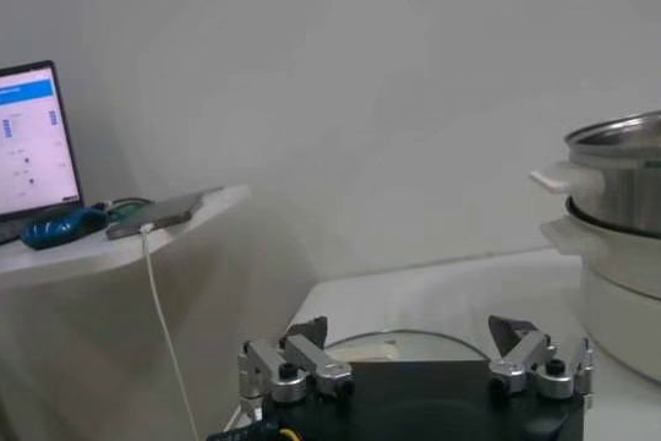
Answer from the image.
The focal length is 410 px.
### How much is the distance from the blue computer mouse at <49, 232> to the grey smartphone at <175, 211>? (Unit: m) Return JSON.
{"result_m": 0.125}

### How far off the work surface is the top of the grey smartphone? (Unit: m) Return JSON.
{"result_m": 0.226}

